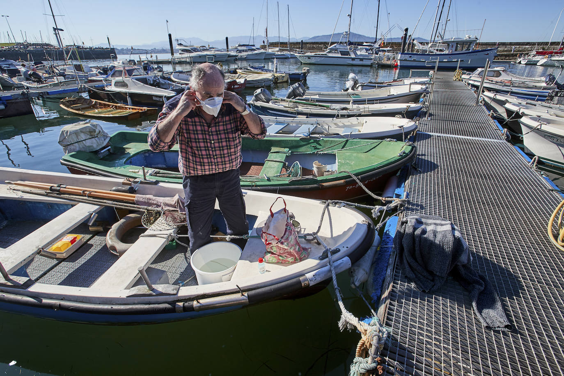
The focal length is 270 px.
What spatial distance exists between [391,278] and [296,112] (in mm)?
8269

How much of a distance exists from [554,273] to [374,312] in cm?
236

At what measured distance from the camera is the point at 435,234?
117 inches

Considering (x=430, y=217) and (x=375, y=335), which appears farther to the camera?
(x=430, y=217)

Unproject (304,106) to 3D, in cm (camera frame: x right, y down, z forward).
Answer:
(94, -342, 1132)

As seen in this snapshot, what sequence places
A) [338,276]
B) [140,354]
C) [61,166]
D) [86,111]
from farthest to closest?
[86,111] > [61,166] > [338,276] > [140,354]

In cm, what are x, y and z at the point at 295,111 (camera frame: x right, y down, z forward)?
(53, -296, 1034)

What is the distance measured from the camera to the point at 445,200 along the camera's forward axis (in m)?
4.71

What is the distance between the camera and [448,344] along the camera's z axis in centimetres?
243

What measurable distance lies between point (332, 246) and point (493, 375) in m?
1.71

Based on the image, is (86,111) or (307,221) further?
(86,111)

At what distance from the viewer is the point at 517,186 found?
5117 millimetres

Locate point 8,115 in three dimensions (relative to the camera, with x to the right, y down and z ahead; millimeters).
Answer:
(-15873, -4227, 15625)

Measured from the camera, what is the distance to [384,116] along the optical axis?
1023cm

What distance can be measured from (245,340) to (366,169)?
3767 mm

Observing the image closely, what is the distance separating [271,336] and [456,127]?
30.0 ft

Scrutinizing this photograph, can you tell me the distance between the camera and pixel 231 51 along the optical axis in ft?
172

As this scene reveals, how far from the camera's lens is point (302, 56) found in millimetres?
43000

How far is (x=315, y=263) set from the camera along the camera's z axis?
2771 mm

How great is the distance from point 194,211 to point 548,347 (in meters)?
3.58

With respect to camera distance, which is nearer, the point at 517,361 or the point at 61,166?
the point at 517,361

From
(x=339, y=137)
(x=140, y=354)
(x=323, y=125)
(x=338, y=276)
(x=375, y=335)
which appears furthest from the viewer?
(x=323, y=125)

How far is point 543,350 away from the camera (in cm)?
235
